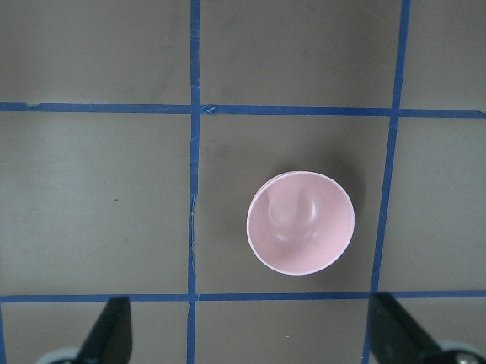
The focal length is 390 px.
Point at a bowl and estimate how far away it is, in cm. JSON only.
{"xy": [301, 216], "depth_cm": 47.8}
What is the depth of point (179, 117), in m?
0.448
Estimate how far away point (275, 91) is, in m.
0.448
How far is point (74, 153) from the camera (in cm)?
45.0
